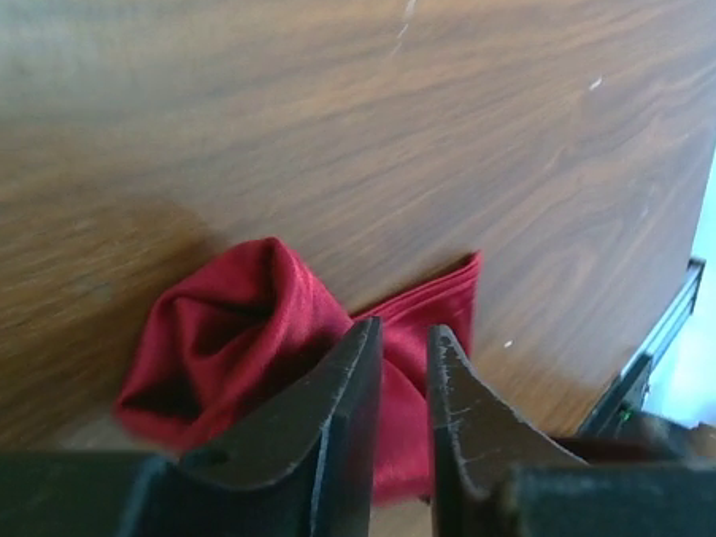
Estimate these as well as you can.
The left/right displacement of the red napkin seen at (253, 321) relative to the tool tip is 34 mm left.
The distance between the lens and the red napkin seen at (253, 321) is 140 mm.
